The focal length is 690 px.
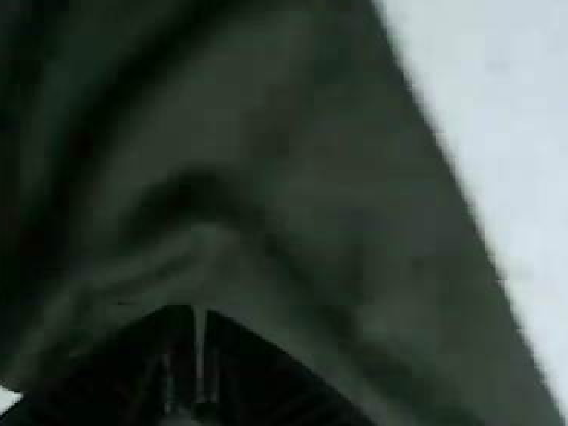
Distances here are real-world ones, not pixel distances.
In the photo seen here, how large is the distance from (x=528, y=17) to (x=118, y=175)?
125 millimetres

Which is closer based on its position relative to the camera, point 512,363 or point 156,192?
point 156,192

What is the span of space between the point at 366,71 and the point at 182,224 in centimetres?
6.9

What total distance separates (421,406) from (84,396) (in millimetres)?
151

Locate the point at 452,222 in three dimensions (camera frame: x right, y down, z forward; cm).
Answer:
(5.1, 0.3, 21.6)

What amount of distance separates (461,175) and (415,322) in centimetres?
4.9

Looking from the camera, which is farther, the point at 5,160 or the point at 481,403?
the point at 481,403

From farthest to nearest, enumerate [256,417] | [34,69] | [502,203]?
1. [502,203]
2. [34,69]
3. [256,417]

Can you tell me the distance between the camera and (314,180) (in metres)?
0.206

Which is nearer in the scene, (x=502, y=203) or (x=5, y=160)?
(x=5, y=160)

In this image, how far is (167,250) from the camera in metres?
0.200

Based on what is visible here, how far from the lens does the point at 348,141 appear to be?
0.672 feet

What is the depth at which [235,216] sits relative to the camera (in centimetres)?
20.5

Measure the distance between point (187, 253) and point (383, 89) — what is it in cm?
7.4

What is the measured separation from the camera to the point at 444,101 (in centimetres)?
20.7

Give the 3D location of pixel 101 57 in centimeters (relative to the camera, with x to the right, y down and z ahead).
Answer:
(-5.0, -4.2, 18.7)

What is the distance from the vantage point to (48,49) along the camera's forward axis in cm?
18.5

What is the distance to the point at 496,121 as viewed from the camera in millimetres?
210

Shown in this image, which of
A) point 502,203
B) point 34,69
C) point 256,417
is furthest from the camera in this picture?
point 502,203

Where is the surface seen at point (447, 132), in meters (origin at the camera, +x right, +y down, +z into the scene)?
(0.048, -0.024, 0.209)

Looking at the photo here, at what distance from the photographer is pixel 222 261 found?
8.14 inches

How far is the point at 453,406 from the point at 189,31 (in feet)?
0.483

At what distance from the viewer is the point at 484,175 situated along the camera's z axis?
214 mm
